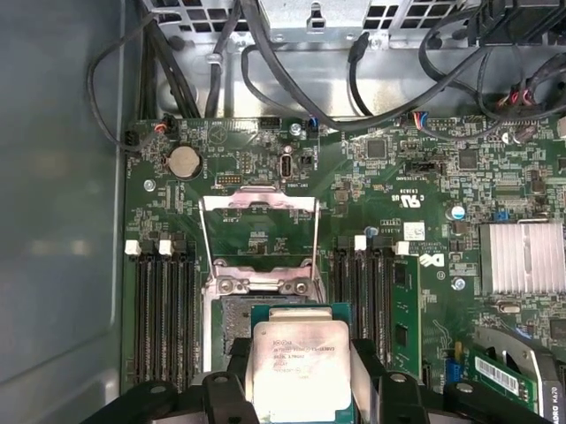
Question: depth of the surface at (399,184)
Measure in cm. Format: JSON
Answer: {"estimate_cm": 22.3}

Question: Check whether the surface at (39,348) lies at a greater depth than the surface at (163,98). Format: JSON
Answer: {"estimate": false}

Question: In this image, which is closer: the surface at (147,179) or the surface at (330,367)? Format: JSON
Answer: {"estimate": "surface at (330,367)"}

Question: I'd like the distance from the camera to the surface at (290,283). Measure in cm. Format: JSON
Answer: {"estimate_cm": 21.3}

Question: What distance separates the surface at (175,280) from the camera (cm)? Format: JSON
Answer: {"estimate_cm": 21.9}

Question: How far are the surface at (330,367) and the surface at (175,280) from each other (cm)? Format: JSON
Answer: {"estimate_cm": 11.2}

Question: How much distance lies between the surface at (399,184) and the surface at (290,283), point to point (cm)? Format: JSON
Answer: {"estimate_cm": 9.3}

